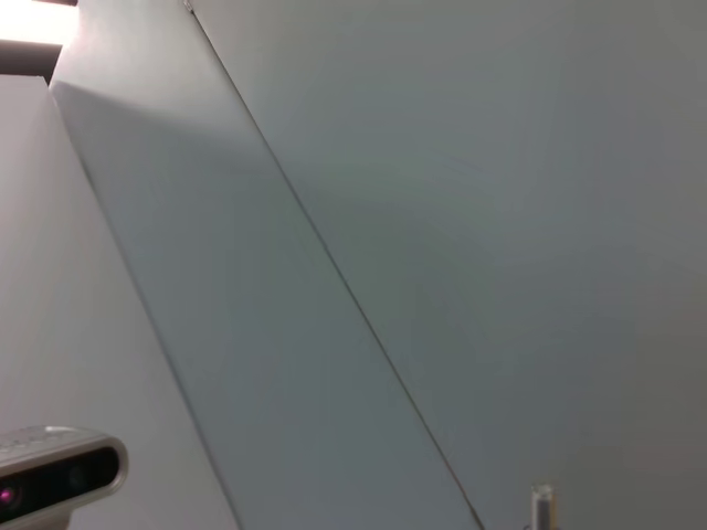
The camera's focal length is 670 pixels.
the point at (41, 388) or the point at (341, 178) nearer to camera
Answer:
the point at (341, 178)
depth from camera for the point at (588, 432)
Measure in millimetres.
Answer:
roughly 525 mm
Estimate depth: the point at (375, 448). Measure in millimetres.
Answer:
roughly 694 mm
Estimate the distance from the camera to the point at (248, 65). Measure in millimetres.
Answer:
roughly 757 mm
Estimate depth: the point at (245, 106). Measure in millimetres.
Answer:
roughly 769 mm
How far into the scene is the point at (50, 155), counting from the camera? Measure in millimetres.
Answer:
roughly 1029 mm
